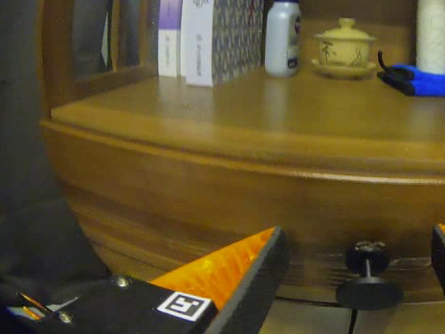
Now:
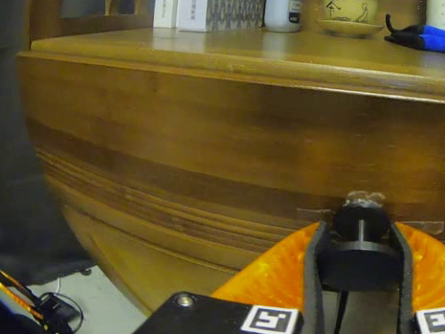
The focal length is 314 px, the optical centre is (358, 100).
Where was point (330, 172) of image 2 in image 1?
[338, 229]
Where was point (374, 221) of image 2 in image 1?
[377, 261]
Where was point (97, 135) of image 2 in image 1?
[135, 201]
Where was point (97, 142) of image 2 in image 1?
[135, 206]
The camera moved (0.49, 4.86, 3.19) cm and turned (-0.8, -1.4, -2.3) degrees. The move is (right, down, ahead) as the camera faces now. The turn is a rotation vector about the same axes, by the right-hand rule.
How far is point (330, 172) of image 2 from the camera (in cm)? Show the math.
In image 1: (338, 229)
Lens distortion: too large to triangulate
Depth ≈ 14.2 cm
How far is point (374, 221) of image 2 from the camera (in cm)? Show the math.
In image 1: (377, 261)
Lens distortion: too large to triangulate
Depth ≈ 13.9 cm
